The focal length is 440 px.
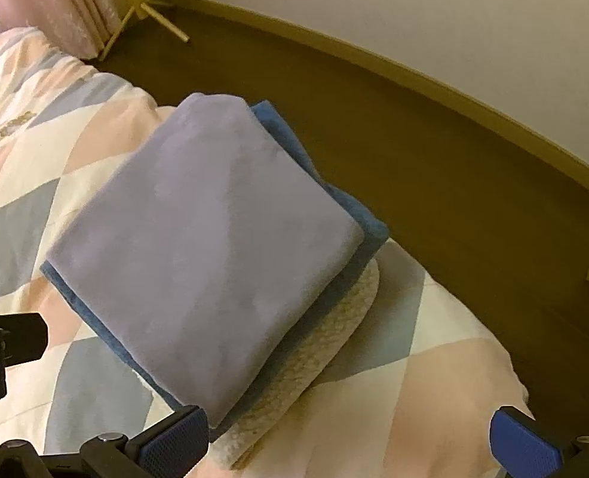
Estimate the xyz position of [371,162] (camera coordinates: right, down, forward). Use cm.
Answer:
(21.7, -22.6, 126.4)

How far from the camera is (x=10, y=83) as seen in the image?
77.2 cm

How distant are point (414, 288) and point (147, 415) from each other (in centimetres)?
28.8

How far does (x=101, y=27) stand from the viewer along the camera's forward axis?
1.75 m

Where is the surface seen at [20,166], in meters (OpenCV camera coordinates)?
(-0.396, -0.118, 0.550)

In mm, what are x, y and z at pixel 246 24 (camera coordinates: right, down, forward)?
(-219, -908, 1717)

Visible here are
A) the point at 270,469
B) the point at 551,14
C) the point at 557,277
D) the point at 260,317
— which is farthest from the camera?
the point at 557,277

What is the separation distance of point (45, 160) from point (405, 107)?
43.45 inches

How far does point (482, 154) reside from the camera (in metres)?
1.21

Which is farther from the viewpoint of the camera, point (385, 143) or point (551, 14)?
point (385, 143)

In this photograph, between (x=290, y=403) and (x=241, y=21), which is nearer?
(x=290, y=403)

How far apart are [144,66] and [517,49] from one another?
143.4 cm

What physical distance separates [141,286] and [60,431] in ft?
0.73

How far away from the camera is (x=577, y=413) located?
2.620 ft

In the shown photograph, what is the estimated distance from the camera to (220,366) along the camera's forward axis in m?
0.29

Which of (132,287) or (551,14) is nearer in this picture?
(132,287)

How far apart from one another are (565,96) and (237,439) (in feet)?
3.69

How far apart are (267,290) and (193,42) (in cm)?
175.6

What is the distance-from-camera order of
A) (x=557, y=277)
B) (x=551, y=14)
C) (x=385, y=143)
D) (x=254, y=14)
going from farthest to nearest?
(x=254, y=14) → (x=385, y=143) → (x=557, y=277) → (x=551, y=14)

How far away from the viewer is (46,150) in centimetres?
55.7

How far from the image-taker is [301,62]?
1546 millimetres

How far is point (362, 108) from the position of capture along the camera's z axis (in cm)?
138.0

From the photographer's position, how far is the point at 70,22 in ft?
5.11
